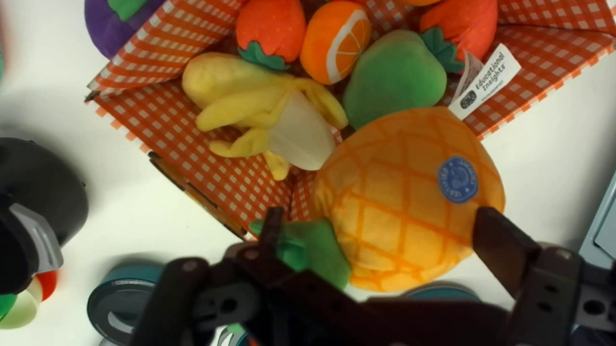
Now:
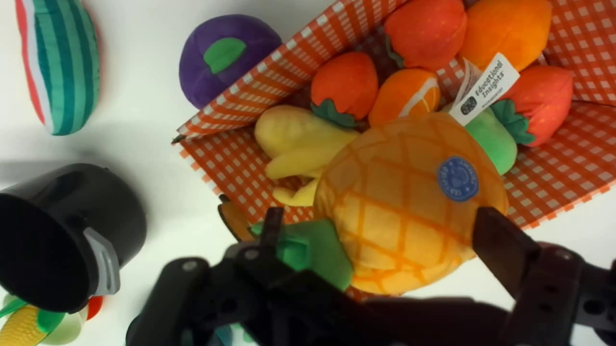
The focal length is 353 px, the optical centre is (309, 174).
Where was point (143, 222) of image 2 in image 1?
[83, 194]
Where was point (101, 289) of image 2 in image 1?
[44, 265]
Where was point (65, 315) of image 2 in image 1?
[16, 297]
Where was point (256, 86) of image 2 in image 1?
[168, 30]
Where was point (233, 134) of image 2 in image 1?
[158, 88]
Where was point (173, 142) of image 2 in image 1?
[86, 100]
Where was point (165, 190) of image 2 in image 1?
[101, 158]
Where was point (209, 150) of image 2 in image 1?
[131, 106]
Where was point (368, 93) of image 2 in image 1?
[294, 31]
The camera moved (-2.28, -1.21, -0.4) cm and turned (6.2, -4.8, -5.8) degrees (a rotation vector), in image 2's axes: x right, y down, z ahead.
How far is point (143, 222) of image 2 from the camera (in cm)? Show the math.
Match in image 1: (83, 194)
Lens distortion: small
Without the rotation = (83, 194) rotated by (-6.2, 4.8, 5.8) degrees = (118, 210)
Parallax in x = 118 - 143 = -25 px
Pixels from centre = 118 - 309 = -191 px
Depth = (focal length * move right - pixels from centre * move ahead) / parallax = (353 * (-2.28) - (-191) * (-0.4)) / (-25) = (-804.84 - 76.4) / (-25) = -881.24 / (-25) = 35.2 cm
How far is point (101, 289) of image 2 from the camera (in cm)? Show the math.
Match in image 1: (44, 265)
Lens distortion: small
Without the rotation = (44, 265) rotated by (-6.2, 4.8, 5.8) degrees = (71, 275)
Parallax in x = 71 - 101 = -30 px
Pixels from centre = 71 - 309 = -238 px
Depth = (focal length * move right - pixels from centre * move ahead) / parallax = (353 * (-2.28) - (-238) * (-0.4)) / (-30) = (-804.84 - 95.2) / (-30) = -900.04 / (-30) = 30.0 cm
